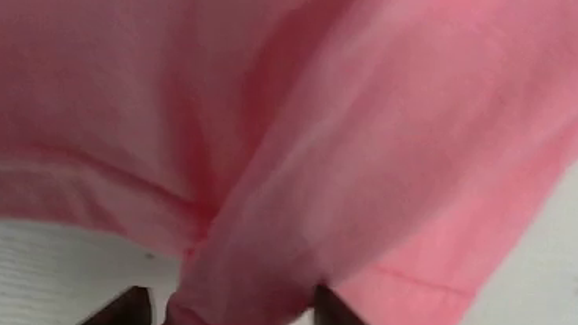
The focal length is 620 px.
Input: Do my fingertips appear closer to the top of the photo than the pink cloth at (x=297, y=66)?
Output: no
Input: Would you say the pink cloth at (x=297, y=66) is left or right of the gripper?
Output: right
